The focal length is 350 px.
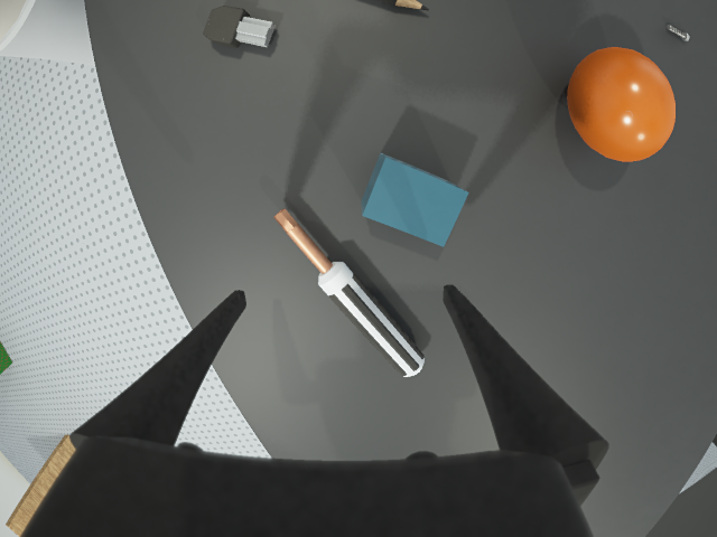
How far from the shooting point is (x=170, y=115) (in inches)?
5.96

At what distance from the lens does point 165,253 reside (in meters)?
0.18

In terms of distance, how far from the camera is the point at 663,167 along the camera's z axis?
0.16 m

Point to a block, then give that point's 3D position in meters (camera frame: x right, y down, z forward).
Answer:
(412, 200), at (0.022, -0.028, 0.140)

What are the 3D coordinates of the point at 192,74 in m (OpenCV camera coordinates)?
(-0.083, -0.098, 0.144)

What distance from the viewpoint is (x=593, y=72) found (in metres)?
0.11

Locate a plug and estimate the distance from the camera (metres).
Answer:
(236,28), 0.127 metres

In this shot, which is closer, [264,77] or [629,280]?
[264,77]

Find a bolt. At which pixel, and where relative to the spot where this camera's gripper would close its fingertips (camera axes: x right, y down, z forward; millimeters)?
(677, 33), offset (210, -162, -23)

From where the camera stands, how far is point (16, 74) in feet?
2.75

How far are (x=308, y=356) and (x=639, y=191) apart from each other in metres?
0.23

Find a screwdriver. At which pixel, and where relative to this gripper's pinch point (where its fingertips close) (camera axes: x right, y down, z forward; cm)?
(357, 303), offset (0.6, 0.6, 2.9)

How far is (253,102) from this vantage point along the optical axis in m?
0.15

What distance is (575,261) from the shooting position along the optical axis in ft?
0.60

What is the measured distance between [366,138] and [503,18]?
96 mm

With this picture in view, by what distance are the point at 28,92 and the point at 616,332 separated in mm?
1905

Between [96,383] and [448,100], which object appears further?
[96,383]

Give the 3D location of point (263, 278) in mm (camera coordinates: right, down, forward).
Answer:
(-51, 5, 186)

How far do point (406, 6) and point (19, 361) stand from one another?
262.2 centimetres

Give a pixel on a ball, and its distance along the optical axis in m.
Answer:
(621, 104), 0.104 m

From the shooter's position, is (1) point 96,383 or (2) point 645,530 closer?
(2) point 645,530

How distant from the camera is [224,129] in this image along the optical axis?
156 millimetres
